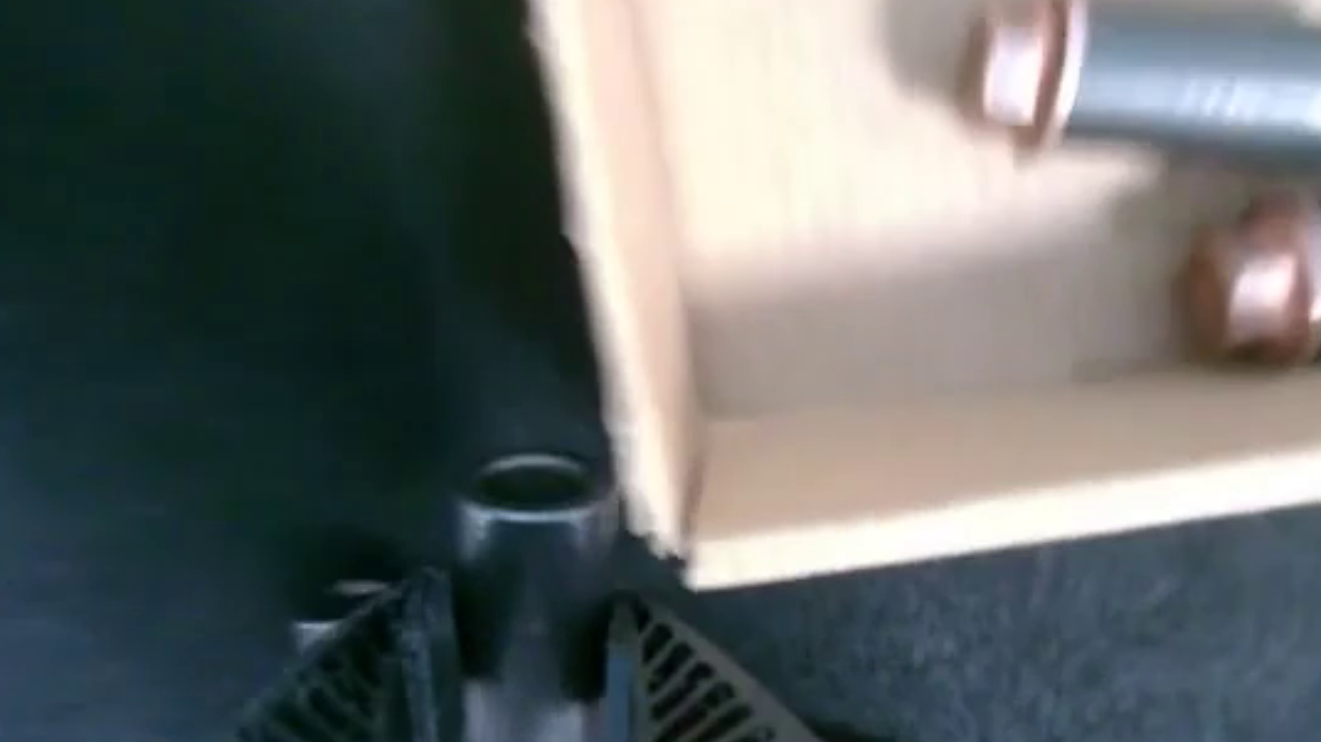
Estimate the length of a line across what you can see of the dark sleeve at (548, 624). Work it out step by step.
Real size: about 1.7 cm
Edge pixels: (455, 621), (605, 626)
Size in pixels = sqrt((605 - 455)^2 + (626 - 621)^2) = 150 px
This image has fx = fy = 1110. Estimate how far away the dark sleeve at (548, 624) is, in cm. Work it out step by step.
Depth = focal length * real size / size in pixels = 1110 * 1.7 / 150 = 12.6 cm
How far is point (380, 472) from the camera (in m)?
0.174
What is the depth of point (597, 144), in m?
0.119
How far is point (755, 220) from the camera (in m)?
0.152
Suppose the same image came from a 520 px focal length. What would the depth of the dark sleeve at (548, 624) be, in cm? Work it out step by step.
Depth = focal length * real size / size in pixels = 520 * 1.7 / 150 = 5.9 cm
